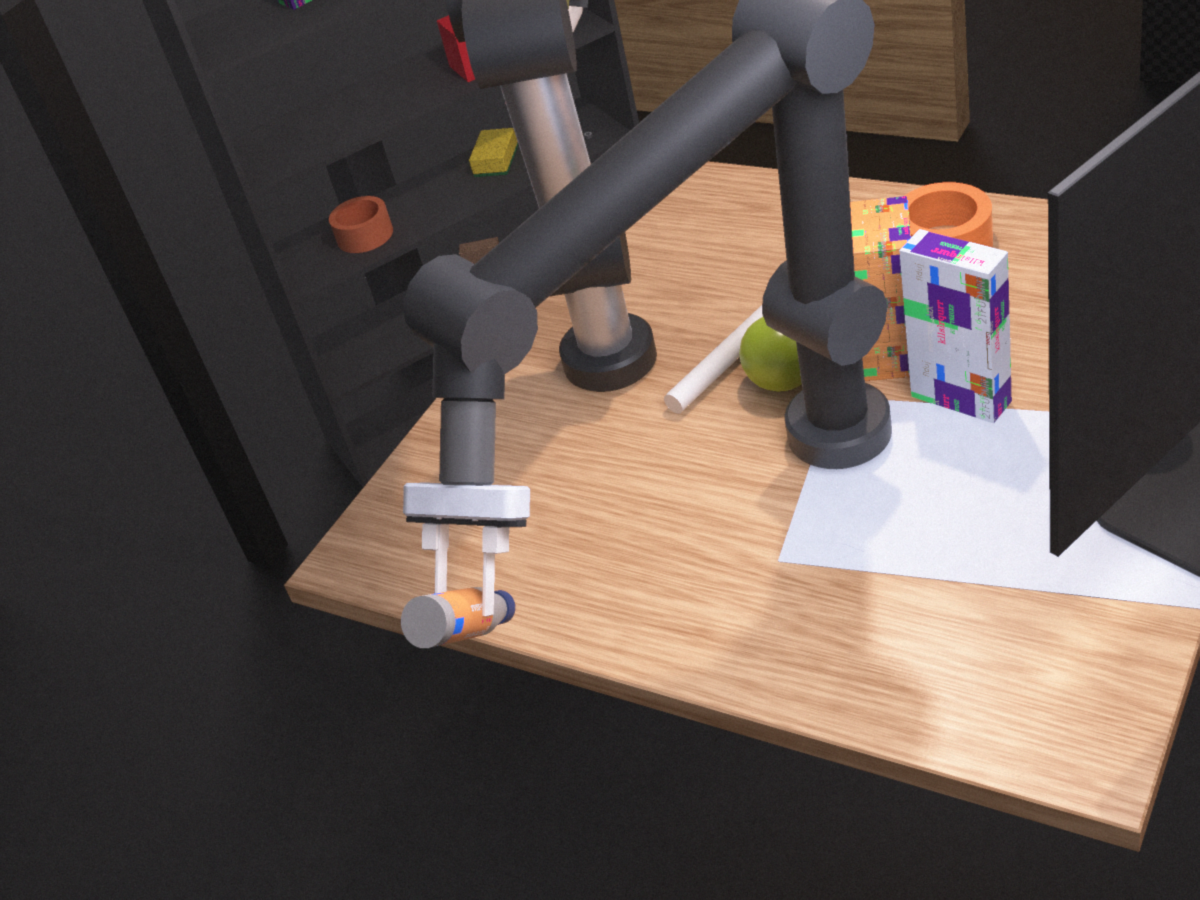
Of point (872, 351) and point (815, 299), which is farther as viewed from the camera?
point (872, 351)

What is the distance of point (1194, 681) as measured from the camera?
7.269 ft

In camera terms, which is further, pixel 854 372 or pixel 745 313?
pixel 745 313

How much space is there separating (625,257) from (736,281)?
222mm

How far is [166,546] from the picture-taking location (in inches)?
112.61

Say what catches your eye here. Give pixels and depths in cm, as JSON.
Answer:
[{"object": "box", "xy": [957, 324], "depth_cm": 148.7}]

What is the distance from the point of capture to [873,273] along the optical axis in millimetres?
1534

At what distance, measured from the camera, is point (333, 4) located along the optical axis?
2.39 meters

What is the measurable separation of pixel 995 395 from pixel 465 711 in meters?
1.18

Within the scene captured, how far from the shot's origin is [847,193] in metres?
1.37

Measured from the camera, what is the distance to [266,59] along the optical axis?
427.6cm

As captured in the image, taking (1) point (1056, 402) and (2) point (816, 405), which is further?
(2) point (816, 405)

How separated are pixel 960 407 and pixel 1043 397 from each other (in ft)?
0.27

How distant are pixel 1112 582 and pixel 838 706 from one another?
0.27 m

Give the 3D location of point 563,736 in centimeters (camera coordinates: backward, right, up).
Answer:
(-236.1, -5.5, -43.1)

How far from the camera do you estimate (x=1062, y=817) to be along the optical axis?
4.008ft

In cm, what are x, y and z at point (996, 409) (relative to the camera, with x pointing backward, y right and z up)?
(-153.5, 38.8, 4.0)

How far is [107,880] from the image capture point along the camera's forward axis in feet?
7.64
